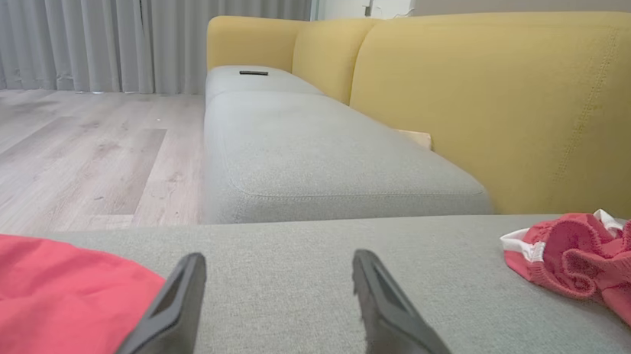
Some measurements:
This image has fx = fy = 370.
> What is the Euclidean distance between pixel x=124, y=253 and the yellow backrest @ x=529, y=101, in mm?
approx 782mm
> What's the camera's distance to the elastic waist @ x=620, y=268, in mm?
I'd say 313mm.
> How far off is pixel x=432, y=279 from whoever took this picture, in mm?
I'd estimate 357mm.
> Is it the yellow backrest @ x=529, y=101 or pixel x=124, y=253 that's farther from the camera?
The yellow backrest @ x=529, y=101 is more distant.
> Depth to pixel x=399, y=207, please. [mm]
Roughly 713mm from the viewpoint.
